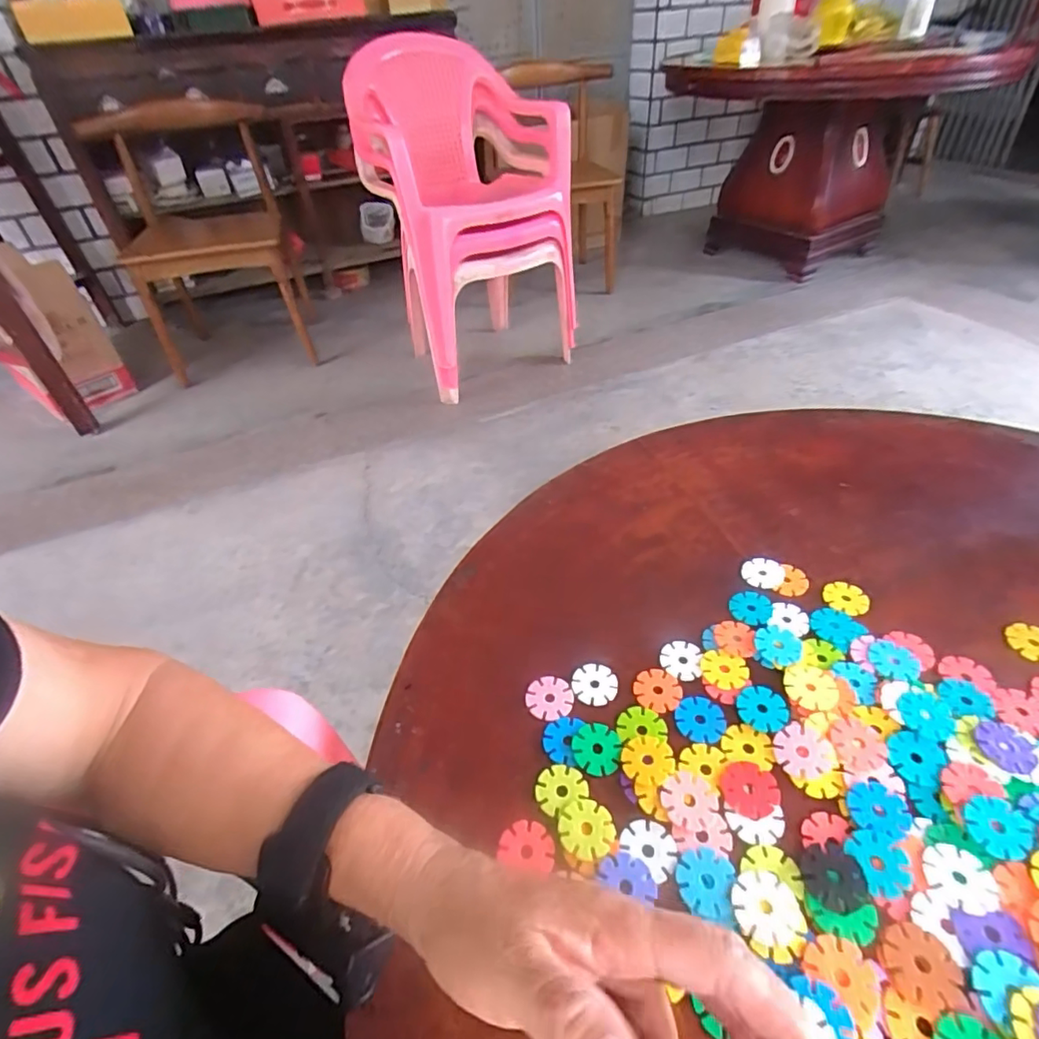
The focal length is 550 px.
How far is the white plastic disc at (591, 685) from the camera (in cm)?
39.5
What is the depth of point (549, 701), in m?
0.386
